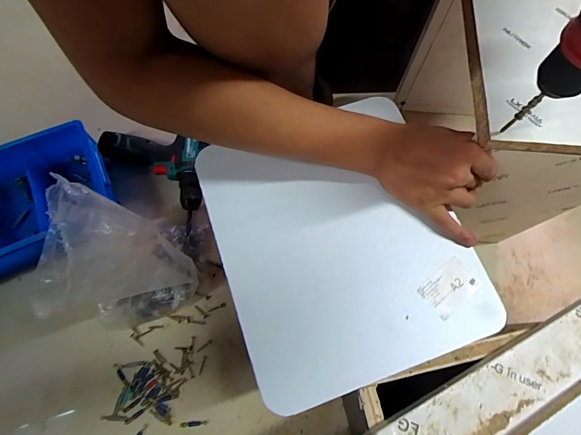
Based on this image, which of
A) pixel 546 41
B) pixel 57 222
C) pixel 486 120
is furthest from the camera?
pixel 57 222

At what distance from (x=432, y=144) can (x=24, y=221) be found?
2.187 feet

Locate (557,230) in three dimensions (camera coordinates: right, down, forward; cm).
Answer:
(48.9, 2.4, 61.2)

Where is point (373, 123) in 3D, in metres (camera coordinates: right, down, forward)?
(0.085, -0.097, 0.343)

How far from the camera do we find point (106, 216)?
44.4 centimetres

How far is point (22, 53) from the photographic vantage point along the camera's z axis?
547mm

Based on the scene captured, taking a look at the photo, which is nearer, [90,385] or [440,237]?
[440,237]

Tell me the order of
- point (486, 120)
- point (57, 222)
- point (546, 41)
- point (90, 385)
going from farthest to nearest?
1. point (90, 385)
2. point (57, 222)
3. point (546, 41)
4. point (486, 120)

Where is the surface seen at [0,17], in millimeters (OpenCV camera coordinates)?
(-436, -300, 502)

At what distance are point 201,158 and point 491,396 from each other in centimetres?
40.6

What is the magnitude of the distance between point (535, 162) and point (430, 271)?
164 millimetres

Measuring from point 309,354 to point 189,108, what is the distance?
259 millimetres

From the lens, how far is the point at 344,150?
344 mm

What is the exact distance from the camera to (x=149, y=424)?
50.8cm

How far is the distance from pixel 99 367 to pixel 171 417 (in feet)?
0.454

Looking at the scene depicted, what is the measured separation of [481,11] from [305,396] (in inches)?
18.05

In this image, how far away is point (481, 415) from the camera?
0.335 meters

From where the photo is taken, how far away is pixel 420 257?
0.364 metres

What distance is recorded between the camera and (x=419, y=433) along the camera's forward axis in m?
0.329

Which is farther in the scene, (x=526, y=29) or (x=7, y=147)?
(x=7, y=147)

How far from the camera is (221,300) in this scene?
574 mm

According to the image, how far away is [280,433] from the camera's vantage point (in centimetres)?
50.9
